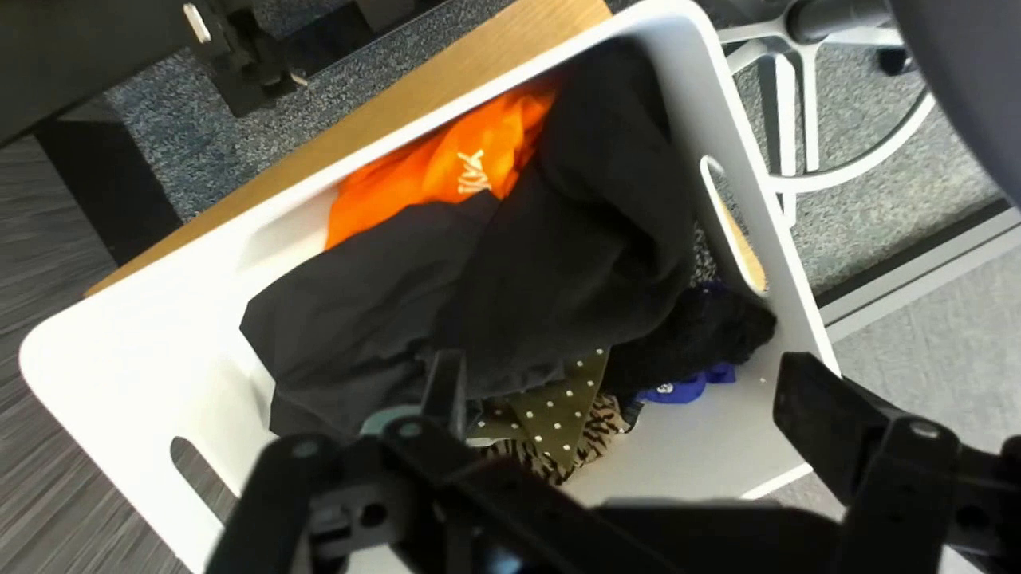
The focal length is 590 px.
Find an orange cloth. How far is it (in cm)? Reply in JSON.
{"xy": [447, 167], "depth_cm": 38.9}
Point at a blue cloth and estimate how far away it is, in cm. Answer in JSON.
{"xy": [687, 388], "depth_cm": 44.2}
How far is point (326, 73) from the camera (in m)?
1.065
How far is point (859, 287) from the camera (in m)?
1.314
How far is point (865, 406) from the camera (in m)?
0.126
